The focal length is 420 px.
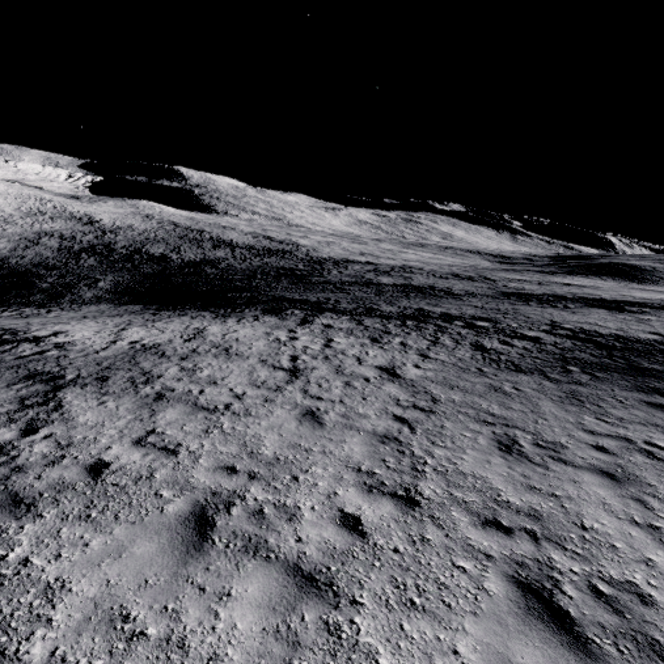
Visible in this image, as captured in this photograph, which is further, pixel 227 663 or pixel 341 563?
pixel 341 563

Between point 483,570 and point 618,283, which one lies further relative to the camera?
point 618,283

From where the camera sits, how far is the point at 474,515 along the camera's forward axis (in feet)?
19.5

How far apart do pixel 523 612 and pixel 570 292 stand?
4136 centimetres

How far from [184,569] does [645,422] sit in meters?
10.5

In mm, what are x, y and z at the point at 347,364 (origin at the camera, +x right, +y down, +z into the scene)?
(597, 1129, 14600)

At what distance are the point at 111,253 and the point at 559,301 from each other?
227 feet

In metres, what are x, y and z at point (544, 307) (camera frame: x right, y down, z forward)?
(15.70, -1.83, 29.81)

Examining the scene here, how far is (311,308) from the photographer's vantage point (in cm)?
3125

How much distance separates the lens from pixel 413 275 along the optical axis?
55.2 m

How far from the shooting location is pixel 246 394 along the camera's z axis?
36.0 ft

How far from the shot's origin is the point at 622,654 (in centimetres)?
381

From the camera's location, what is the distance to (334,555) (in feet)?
16.5

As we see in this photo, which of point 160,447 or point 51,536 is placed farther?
point 160,447

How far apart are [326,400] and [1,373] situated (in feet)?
30.3

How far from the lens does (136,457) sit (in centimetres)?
732

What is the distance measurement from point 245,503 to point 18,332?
22100 mm

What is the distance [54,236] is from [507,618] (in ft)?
304

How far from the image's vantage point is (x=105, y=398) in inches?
406

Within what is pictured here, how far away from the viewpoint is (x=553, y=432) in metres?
9.04

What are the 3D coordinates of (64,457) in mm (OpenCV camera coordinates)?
(-4328, 2044, 7250)

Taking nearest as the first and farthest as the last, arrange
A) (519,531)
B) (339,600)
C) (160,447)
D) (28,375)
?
(339,600) → (519,531) → (160,447) → (28,375)

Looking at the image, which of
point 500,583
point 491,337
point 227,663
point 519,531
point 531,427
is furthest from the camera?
point 491,337
